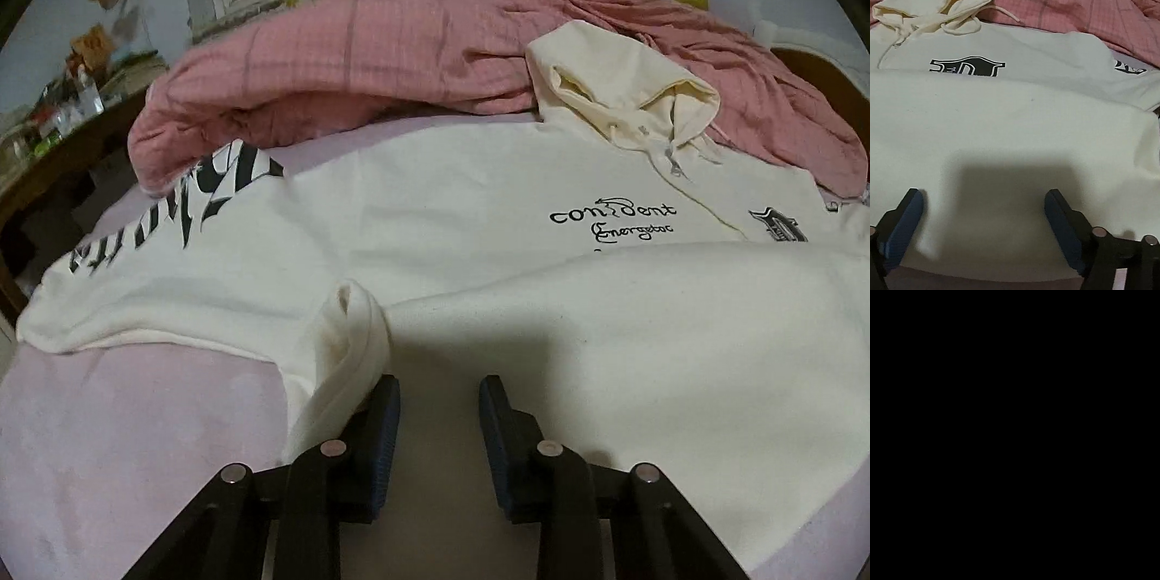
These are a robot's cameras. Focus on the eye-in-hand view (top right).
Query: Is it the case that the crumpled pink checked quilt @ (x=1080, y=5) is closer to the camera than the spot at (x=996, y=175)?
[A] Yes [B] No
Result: B
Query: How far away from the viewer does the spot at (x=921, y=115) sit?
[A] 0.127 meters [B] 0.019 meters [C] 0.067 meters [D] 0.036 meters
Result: A
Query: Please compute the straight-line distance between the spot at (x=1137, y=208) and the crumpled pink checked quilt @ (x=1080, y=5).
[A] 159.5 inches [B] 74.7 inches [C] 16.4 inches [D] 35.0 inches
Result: C
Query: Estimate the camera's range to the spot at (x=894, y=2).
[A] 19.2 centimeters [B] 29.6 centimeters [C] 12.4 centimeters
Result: B
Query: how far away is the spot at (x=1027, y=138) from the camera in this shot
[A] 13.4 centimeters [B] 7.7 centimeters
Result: A
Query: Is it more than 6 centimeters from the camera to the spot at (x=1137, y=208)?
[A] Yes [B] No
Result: A
